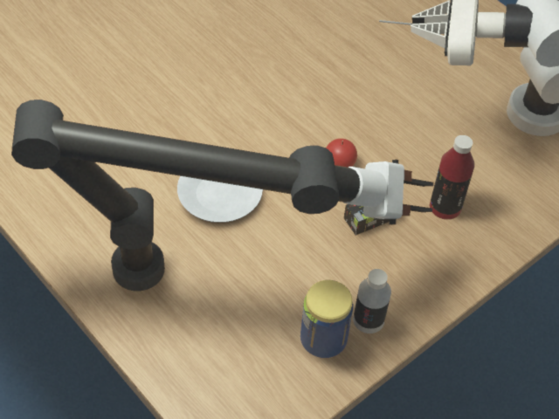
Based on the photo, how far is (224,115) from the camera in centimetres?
191.6

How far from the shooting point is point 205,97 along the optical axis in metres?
1.944

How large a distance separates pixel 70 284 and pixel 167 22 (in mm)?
661

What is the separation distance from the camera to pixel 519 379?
2.394m

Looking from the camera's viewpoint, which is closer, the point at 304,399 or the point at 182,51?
the point at 304,399

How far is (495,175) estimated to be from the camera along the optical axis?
185.1 centimetres

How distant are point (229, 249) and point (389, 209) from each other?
352mm

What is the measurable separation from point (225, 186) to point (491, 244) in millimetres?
484

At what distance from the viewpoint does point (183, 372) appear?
1578 mm

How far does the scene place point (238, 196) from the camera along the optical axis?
1.792 meters

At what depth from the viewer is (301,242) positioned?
1.741 meters

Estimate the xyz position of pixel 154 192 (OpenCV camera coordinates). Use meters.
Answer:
(-0.226, -0.031, 1.796)

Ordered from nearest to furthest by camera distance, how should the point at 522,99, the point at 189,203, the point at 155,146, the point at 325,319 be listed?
the point at 155,146
the point at 325,319
the point at 189,203
the point at 522,99

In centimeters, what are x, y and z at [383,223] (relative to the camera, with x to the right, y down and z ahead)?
(18.5, 2.4, 176.9)

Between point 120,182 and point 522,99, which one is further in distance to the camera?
point 522,99

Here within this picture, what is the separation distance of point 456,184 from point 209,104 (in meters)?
0.520

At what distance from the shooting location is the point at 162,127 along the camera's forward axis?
1.892 metres

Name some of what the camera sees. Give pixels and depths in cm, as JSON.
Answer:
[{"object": "jar", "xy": [326, 319], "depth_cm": 150.9}]
